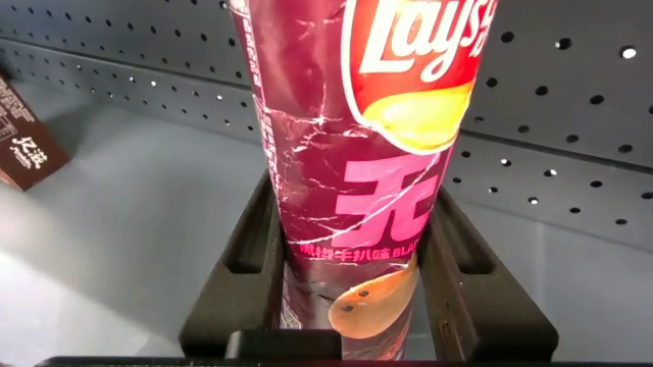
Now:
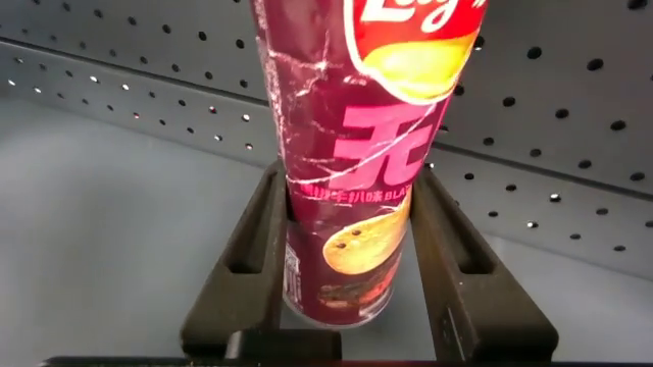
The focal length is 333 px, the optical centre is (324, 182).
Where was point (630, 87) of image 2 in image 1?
out of view
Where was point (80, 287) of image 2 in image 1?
[170, 259]
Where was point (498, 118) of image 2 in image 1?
[532, 106]
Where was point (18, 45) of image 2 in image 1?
[117, 64]
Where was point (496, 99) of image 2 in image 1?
[528, 89]
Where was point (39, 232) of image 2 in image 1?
[137, 216]
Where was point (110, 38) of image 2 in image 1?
[187, 53]
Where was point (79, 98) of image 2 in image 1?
[161, 105]
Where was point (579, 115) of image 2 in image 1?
[613, 101]
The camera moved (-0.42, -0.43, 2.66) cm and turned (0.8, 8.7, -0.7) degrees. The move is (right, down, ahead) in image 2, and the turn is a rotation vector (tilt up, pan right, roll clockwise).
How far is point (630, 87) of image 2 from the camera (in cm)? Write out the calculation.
In image 1: out of view, so can't triangulate
Depth by eye ≈ 14.3 cm
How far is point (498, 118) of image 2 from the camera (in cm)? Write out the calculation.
In image 1: (532, 106)
Lens distortion: small
Without the rotation = (532, 106) rotated by (-0.8, -8.7, 0.7) degrees = (468, 119)
Shift in x = 468 - 498 = -30 px
Pixels from centre = 468 - 324 = 144 px
Depth = (focal length * move right - pixels from centre * move ahead) / shift = (333 * (-0.42) - 144 * 2.66) / (-30) = (-139.86 - 383.04) / (-30) = -522.9 / (-30) = 17.4 cm
